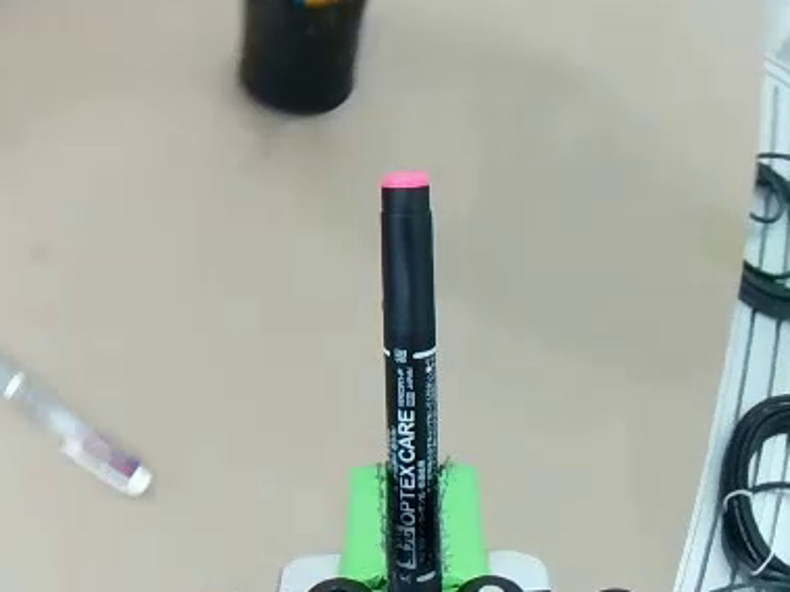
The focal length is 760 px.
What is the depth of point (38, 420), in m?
0.366
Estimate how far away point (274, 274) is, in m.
0.427
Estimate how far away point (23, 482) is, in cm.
35.0
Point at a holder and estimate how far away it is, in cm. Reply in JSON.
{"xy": [301, 19], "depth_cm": 40.3}
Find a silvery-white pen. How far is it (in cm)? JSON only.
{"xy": [51, 411], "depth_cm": 36.3}
